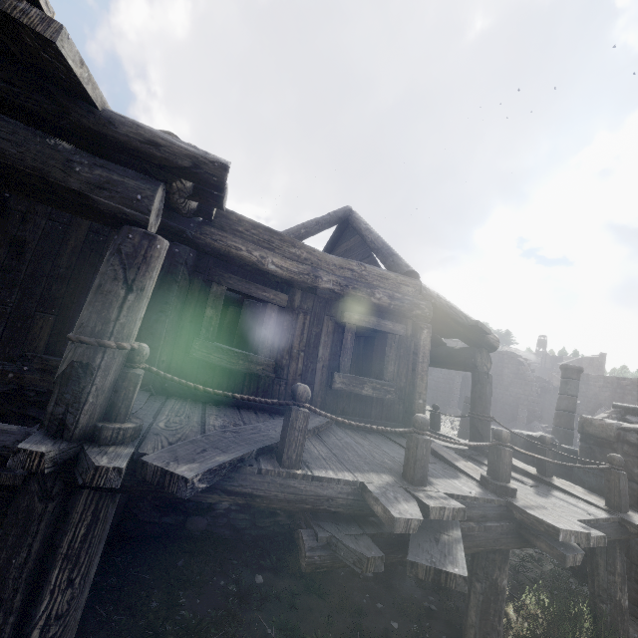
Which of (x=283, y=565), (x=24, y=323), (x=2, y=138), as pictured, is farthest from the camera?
(x=283, y=565)

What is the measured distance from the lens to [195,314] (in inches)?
198

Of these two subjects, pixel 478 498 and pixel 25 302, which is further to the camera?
pixel 25 302

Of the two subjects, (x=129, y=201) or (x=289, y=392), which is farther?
(x=289, y=392)

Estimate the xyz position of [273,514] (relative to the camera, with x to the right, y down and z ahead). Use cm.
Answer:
(-73, 315, 512)

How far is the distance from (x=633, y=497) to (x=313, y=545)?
6.60 metres

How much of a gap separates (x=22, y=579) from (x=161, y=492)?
932 millimetres

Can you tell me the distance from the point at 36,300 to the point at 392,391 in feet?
18.6

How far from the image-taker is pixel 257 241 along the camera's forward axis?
5426 millimetres

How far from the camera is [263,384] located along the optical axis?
527 cm

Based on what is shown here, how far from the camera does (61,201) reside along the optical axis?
2648 millimetres

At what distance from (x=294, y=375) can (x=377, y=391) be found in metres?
1.60

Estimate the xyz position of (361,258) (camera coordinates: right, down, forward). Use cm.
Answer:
(120, -170, 902)

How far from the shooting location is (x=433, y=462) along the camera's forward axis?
15.6 ft

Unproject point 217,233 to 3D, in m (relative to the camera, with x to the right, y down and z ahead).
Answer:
(-1.64, -1.38, 5.18)

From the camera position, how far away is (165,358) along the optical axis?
15.3 feet

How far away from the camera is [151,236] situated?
2.83m

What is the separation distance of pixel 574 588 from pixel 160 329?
27.1 feet

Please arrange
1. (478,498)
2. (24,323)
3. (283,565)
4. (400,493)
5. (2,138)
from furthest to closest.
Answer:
1. (283,565)
2. (24,323)
3. (478,498)
4. (400,493)
5. (2,138)

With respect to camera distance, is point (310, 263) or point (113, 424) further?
point (310, 263)

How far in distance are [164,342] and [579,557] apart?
563 cm

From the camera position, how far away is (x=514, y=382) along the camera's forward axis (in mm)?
28750

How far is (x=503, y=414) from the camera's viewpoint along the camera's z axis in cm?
2889
